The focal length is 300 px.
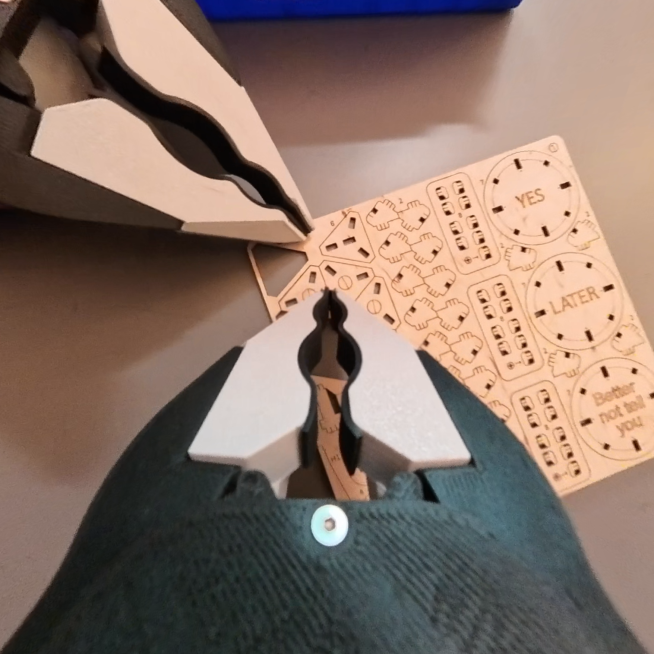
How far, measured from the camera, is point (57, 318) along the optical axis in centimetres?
15.7

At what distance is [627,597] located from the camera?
15.7 cm

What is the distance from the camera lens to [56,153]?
0.272ft

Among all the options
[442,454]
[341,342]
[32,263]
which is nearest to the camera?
[442,454]

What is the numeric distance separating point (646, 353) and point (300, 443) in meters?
0.203

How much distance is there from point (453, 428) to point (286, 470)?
0.134ft

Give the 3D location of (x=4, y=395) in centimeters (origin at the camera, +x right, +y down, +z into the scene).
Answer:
(-16.2, 3.4, 15.5)

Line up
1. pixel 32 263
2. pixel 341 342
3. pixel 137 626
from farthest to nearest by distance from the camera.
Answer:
pixel 32 263 > pixel 341 342 > pixel 137 626

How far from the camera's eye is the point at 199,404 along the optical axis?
77mm

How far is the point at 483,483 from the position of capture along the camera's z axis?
0.060 metres

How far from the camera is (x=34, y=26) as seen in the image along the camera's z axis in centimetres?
8.3

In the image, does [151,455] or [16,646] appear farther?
[151,455]

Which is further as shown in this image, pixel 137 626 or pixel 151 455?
pixel 151 455

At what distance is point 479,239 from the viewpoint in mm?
163

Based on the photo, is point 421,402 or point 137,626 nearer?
point 137,626

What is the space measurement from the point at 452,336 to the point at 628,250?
0.114m

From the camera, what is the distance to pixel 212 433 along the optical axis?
0.230 ft

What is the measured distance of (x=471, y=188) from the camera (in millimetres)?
164

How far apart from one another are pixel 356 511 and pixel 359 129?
184 mm

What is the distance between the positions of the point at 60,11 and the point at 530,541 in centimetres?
17.1

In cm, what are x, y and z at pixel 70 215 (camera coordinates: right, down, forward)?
(-7.4, -3.2, 8.8)

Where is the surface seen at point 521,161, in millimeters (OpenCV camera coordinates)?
(110, -94, 165)

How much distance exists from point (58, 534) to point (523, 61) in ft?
1.170
